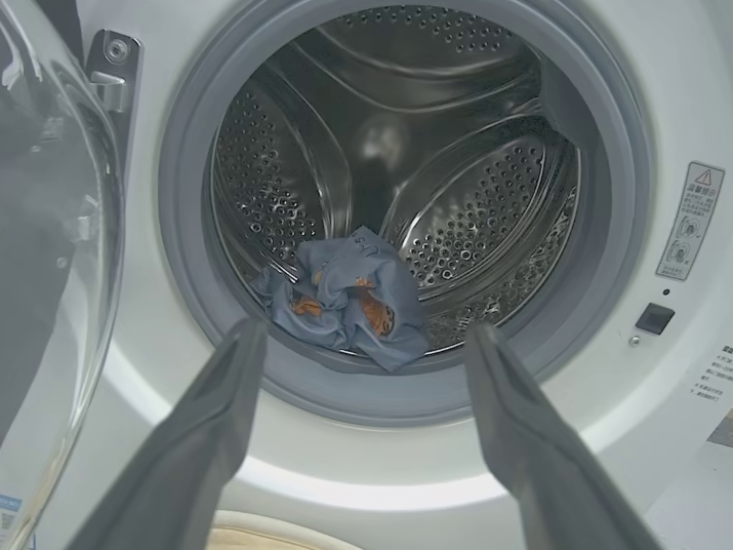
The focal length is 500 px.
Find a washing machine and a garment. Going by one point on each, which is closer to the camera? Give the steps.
Washing machine: at (614, 108), depth ≈ 30.6 cm
Garment: at (351, 308), depth ≈ 46.1 cm
Compare the depths: 30.6 < 46.1
Closer to the camera: washing machine
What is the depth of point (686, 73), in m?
0.300
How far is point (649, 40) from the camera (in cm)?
29.3
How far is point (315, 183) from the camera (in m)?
0.670
